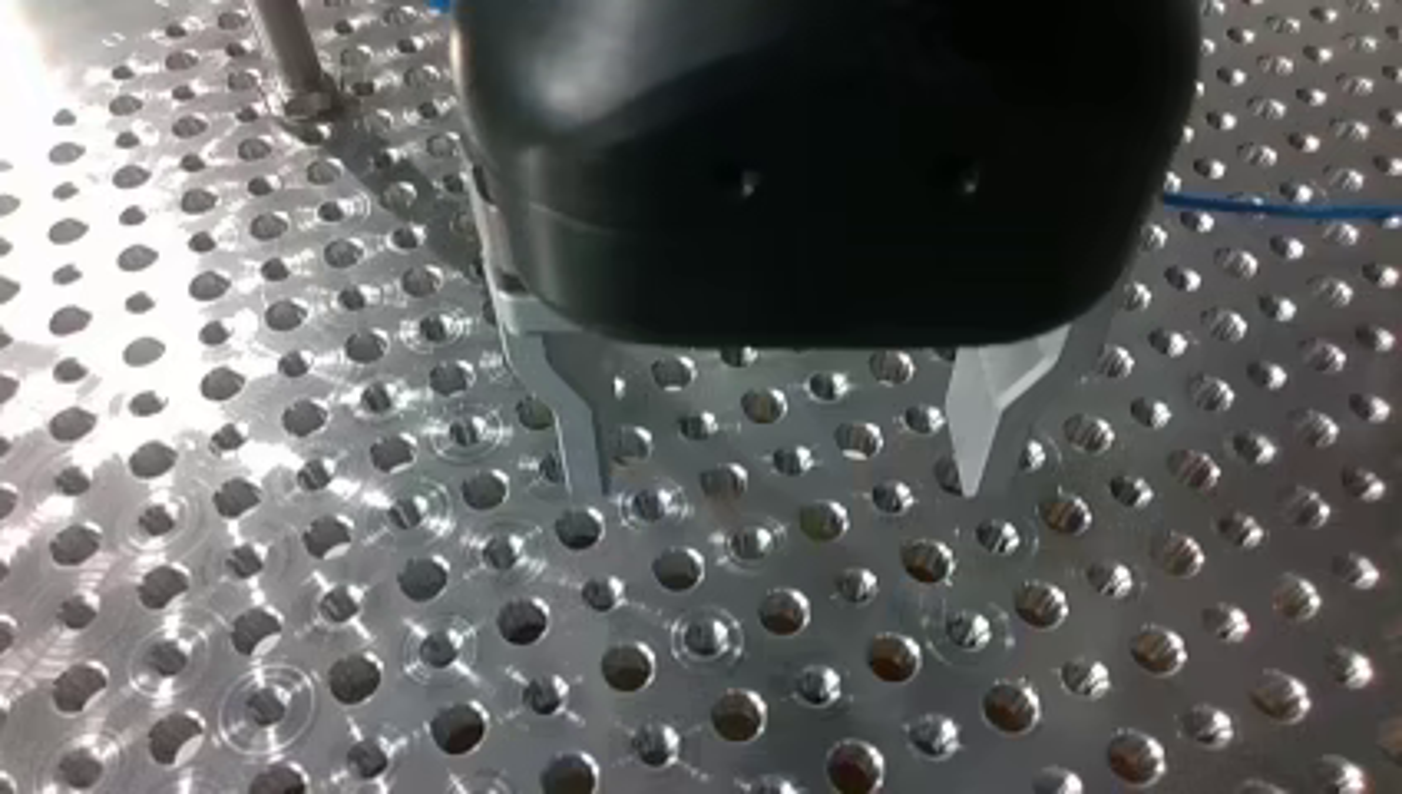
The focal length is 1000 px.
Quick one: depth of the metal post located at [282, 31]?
23.4 centimeters.
